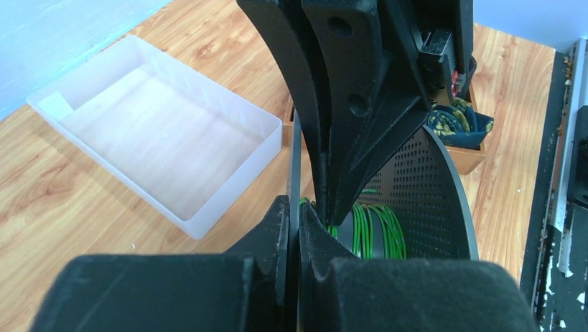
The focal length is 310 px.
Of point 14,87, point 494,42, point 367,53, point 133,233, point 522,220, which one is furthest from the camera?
point 494,42

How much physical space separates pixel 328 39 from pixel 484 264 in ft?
0.264

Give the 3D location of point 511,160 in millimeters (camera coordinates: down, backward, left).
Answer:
(-8, -444, -316)

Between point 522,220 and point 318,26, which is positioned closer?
point 318,26

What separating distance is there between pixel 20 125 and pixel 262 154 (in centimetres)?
36.0

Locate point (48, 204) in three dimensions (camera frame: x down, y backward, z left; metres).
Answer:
(0.047, -0.380, 0.304)

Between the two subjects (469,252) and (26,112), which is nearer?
(469,252)

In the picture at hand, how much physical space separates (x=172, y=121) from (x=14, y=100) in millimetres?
238

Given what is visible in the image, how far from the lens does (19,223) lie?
0.366 m

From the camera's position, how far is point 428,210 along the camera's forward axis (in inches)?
5.97

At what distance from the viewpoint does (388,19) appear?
0.090 metres

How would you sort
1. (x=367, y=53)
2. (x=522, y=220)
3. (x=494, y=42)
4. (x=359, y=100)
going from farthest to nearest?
(x=494, y=42) > (x=522, y=220) > (x=359, y=100) > (x=367, y=53)

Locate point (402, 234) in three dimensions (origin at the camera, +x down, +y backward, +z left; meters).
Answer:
(0.038, -0.171, -0.060)

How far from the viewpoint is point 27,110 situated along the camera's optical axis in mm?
456

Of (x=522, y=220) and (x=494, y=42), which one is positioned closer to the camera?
(x=522, y=220)

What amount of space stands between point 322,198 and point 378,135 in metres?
0.042

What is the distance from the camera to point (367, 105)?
11.2cm

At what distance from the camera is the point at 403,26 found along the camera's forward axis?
0.318 feet

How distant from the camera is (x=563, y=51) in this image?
2.096 ft

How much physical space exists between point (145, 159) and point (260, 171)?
157 mm

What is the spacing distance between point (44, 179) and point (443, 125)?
53.3cm

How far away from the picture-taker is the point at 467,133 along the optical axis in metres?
0.384

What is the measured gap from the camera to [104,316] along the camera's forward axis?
0.099 feet
